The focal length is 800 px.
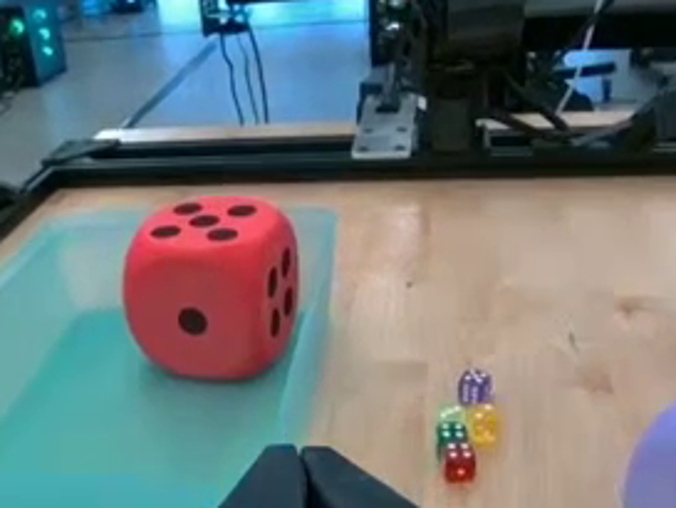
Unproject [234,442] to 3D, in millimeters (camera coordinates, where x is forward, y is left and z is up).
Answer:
(385, 51, -92)

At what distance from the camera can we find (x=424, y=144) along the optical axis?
70.3 cm

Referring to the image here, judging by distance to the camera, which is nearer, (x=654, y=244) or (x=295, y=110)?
(x=654, y=244)

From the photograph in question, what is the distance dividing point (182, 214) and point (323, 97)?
2905mm

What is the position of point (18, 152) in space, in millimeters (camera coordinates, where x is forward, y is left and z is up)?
(3387, 1392, 446)

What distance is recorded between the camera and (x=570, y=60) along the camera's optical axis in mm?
1005

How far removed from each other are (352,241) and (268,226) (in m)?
0.172

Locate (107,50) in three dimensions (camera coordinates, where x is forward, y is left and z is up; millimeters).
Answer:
(4966, 1440, 1261)

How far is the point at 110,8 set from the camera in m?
5.317

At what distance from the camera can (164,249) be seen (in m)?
0.405

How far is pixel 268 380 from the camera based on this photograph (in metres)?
0.433

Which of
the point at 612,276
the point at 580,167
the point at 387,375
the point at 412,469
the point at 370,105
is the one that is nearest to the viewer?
the point at 412,469

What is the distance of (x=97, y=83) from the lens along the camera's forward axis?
169.86 inches

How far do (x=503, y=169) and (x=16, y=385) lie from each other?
42.2cm

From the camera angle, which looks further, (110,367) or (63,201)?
(63,201)

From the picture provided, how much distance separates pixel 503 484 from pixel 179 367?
17.8 centimetres

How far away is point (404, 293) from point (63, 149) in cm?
41.5

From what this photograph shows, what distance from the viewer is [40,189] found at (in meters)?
0.691

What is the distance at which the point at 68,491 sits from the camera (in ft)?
0.907

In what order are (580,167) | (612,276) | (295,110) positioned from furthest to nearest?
(295,110) → (580,167) → (612,276)

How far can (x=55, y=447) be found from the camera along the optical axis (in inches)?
15.17

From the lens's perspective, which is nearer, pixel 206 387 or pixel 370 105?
pixel 206 387

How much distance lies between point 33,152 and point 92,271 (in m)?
3.131
